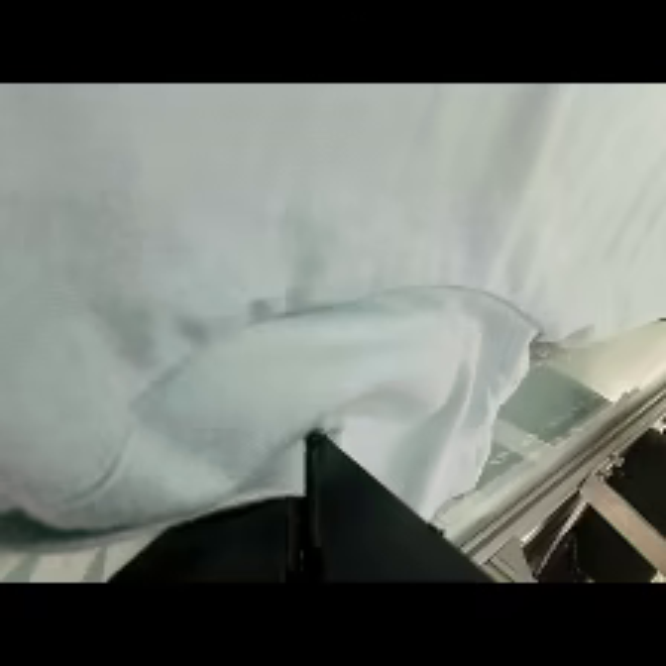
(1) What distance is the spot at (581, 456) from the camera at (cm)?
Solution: 50.9 cm.
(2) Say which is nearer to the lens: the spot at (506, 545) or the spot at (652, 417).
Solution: The spot at (506, 545).
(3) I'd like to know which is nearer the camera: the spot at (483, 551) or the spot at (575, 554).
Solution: The spot at (483, 551).
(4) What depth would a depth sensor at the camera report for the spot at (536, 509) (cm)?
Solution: 50.3 cm.
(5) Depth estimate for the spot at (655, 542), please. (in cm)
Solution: 49.5 cm.
